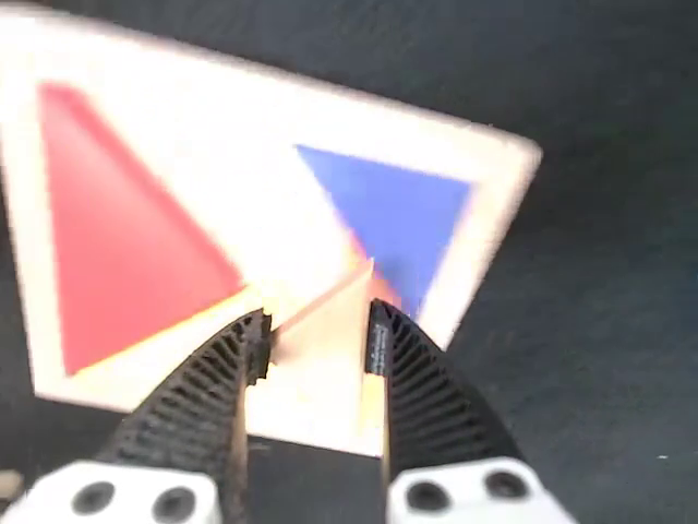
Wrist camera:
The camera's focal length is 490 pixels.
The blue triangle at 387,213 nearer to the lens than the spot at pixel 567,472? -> yes
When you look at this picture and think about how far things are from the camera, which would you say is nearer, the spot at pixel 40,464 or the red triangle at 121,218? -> the red triangle at 121,218
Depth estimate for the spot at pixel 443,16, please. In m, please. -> 0.109m
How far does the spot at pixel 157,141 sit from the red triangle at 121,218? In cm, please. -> 2.3cm
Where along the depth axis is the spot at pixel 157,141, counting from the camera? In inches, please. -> 4.8in
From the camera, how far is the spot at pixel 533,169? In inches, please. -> 5.0in
